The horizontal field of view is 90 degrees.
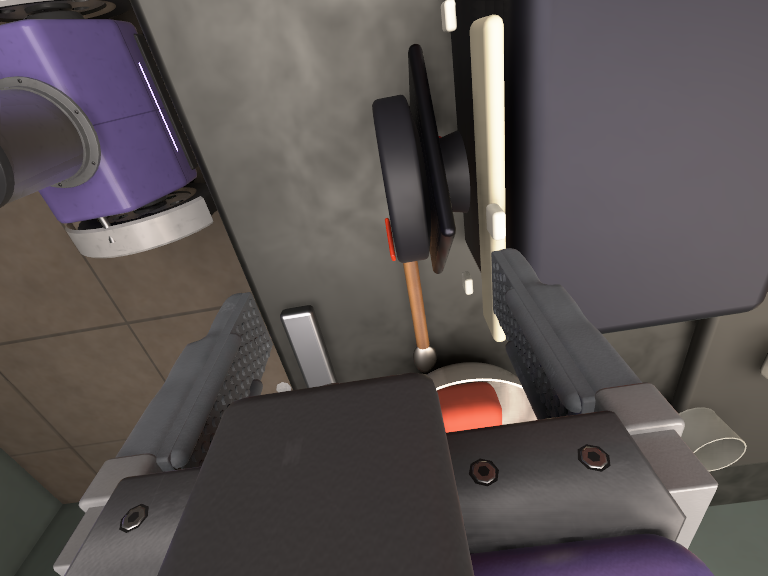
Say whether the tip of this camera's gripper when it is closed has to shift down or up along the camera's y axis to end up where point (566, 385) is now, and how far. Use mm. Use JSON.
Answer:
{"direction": "down", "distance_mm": 17}

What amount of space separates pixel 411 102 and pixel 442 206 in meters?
0.089

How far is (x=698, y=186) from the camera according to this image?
21.0 centimetres

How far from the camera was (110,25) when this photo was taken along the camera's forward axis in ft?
2.506

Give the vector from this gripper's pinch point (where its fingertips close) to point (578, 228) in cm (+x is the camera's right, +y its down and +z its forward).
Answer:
(11.5, -3.9, 6.2)

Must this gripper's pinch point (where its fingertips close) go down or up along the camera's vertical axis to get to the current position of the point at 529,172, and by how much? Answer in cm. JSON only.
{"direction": "up", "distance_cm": 6.7}

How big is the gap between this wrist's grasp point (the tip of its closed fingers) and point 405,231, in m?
0.072

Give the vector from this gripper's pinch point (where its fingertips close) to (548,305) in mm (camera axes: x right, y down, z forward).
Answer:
(51, 0, -46)

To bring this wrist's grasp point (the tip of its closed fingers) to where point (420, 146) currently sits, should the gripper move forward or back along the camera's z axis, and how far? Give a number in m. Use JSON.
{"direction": "forward", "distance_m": 0.059}

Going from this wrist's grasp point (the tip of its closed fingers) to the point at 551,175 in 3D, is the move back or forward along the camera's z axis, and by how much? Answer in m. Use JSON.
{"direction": "forward", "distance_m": 0.046}

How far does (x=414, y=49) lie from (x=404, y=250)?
10.8 centimetres

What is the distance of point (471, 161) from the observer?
1.015 feet

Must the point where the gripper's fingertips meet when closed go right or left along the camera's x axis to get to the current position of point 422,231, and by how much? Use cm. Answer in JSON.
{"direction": "right", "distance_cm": 2.5}

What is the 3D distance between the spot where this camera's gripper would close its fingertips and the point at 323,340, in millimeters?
330

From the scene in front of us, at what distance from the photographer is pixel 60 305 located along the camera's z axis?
1.361 m

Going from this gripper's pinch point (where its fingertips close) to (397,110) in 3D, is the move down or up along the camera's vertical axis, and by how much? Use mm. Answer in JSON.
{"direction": "up", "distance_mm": 102}

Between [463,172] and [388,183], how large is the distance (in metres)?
0.052

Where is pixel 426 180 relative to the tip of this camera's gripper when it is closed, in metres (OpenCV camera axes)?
(0.028, -0.066, 0.061)

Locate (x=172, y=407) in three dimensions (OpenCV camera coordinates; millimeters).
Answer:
(-56, 32, 103)

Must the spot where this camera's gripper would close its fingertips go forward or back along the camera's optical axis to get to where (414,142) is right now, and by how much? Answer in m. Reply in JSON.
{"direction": "forward", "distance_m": 0.045}
